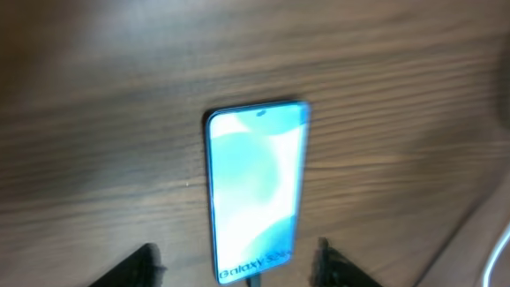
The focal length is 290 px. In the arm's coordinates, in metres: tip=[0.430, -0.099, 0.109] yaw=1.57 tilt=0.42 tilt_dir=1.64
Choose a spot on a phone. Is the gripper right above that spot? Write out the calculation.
Phone: pixel (255, 133)
Going straight down, the gripper lands at: (170, 144)
Error right in the image ≈ 0.057 m
Error up in the image ≈ 0.002 m
Image right, in the arm's axes = (cos(yaw), sin(yaw)) = (cos(1.57), sin(1.57)) = (0.001, 1.000)
Image up, in the arm's axes = (-sin(yaw), cos(yaw)) = (-1.000, 0.001)
Move = error right · image right + error up · image up = 0.057 · (0.001, 1.000) + 0.002 · (-1.000, 0.001) = (-0.002, 0.057) m
Goal = tip + move = (0.430, -0.099) + (-0.002, 0.057) = (0.428, -0.042) m
Length of the move = √((-0.002)² + 0.057²) = 0.057 m
Lined up (within 0.02 m)? 0.057 ≥ 0.02, so no
